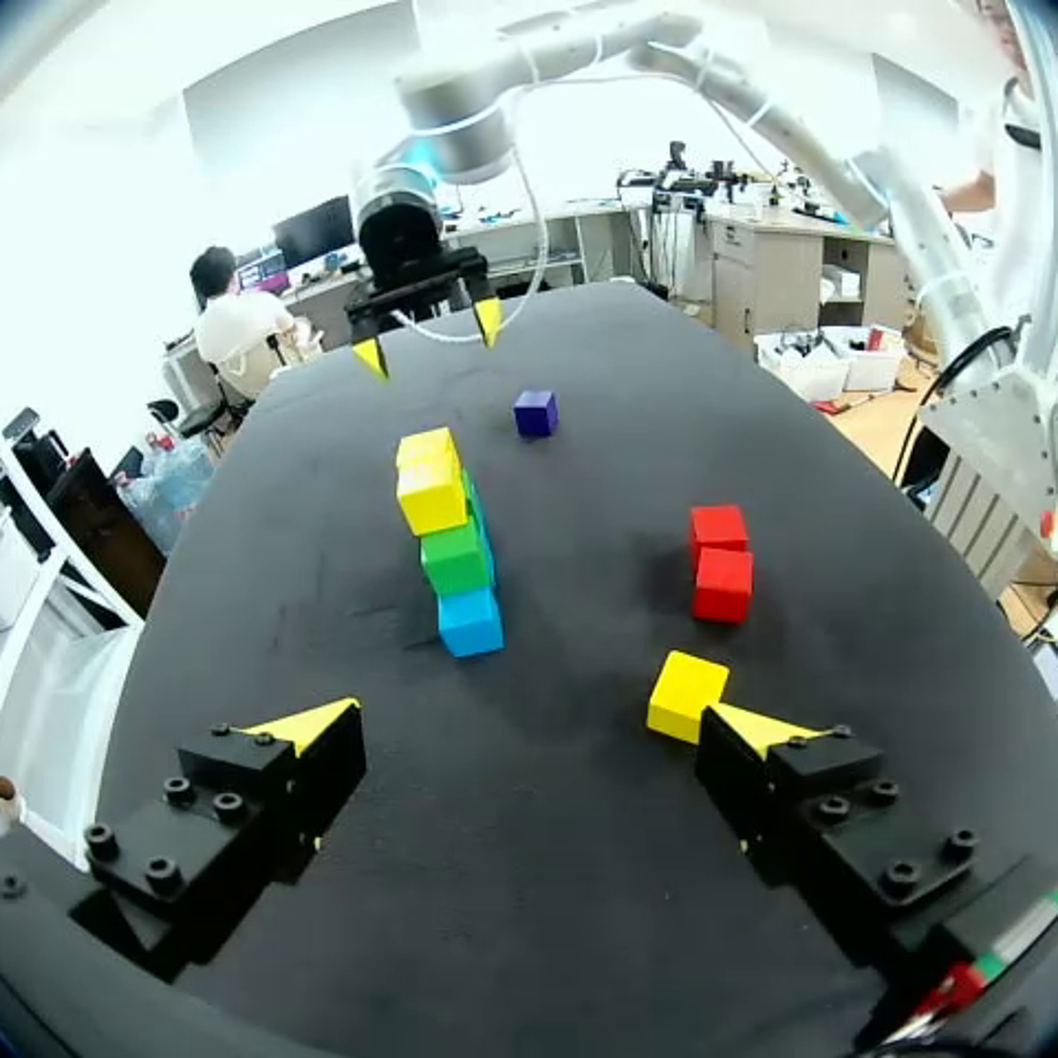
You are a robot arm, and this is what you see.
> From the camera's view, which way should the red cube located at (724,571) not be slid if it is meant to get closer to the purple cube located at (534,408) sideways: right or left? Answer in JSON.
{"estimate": "right"}
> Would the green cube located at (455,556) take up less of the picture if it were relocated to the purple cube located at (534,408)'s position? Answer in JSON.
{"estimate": "yes"}
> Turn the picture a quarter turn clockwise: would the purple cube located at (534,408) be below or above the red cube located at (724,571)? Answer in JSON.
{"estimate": "above"}
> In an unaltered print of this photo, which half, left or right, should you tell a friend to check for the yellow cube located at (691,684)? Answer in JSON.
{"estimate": "right"}
